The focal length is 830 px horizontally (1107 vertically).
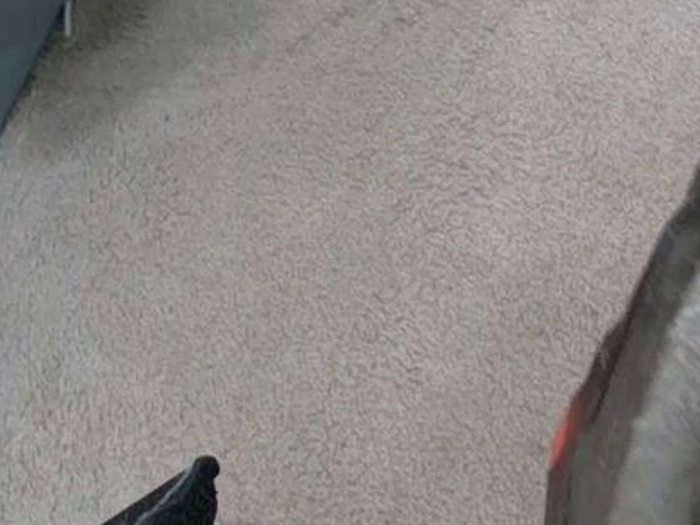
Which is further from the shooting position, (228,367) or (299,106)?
(299,106)

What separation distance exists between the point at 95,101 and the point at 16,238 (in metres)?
0.079

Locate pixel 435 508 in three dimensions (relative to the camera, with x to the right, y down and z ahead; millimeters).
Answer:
(39, 83, 370)

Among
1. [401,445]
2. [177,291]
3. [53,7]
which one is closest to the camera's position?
[401,445]

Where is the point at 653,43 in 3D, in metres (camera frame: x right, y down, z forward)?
(0.172, -0.094, 0.466)

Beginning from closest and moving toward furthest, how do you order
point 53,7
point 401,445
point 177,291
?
point 401,445 < point 177,291 < point 53,7

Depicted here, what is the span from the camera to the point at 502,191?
443mm

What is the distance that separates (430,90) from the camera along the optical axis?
486 mm

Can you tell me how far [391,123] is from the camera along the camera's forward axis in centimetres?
48.0

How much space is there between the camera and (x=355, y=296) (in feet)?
1.422

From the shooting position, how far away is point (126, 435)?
0.427 metres

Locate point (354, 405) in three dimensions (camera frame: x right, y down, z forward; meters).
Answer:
(0.003, 0.052, 0.405)

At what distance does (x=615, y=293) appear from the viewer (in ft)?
1.319

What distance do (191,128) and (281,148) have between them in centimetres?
5.7

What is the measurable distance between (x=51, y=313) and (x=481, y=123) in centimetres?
24.2

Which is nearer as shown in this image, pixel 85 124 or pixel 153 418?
pixel 153 418

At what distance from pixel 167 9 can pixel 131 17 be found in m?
0.023

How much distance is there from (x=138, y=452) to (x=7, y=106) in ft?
0.679

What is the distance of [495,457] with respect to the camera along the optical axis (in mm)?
374

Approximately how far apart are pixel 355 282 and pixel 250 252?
0.202ft

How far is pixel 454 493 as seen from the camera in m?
0.371

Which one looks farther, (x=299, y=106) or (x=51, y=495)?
(x=299, y=106)

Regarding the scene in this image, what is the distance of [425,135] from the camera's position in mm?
471
